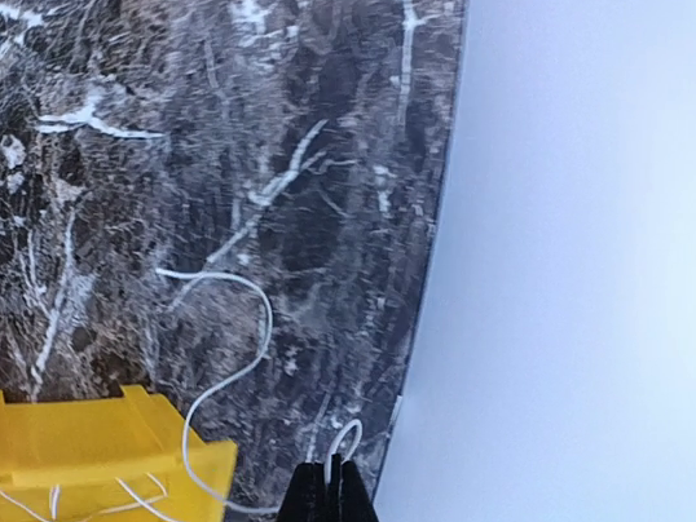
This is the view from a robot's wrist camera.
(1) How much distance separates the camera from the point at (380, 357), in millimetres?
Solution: 441 mm.
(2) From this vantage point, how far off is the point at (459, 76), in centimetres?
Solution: Its depth is about 44.1 cm.
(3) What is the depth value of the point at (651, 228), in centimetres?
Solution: 32.9 cm.
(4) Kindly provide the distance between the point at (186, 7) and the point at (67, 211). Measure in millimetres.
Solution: It's about 131 mm.
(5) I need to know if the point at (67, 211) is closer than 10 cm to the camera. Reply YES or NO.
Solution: NO
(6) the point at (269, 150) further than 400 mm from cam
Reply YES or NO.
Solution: NO
